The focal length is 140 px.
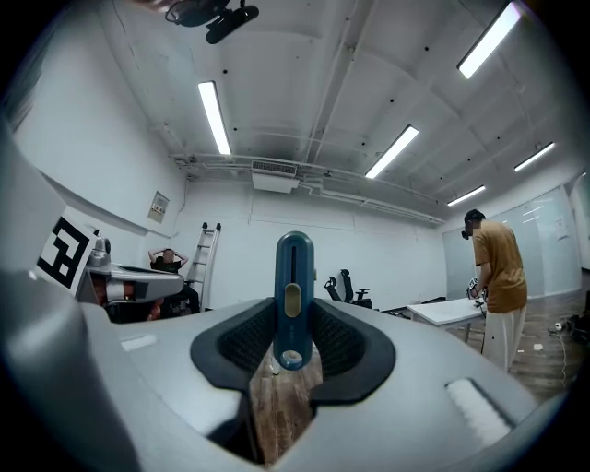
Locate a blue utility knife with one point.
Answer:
(293, 300)

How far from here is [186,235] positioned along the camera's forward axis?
5765 mm

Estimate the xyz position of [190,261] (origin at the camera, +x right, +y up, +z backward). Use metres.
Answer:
(-4.504, -1.209, -5.502)

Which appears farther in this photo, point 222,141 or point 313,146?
point 313,146

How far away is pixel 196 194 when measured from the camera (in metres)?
6.283

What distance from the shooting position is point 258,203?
654.3 centimetres

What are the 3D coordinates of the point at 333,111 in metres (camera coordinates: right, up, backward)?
(1.249, 3.656, -3.313)

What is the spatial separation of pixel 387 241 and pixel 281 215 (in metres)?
5.856

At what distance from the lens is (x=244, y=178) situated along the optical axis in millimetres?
6523

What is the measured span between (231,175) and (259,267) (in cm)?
468.0

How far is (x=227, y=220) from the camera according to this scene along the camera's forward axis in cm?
616.6

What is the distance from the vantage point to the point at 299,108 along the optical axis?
3575 millimetres

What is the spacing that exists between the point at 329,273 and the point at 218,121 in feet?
21.869

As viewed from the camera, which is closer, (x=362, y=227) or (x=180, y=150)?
(x=180, y=150)

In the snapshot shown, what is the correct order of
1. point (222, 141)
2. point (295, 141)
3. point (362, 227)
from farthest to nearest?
point (362, 227) → point (295, 141) → point (222, 141)

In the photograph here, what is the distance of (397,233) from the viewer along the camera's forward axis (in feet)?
23.137

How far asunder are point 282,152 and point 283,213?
8.840 feet

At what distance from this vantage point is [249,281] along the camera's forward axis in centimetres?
564.1
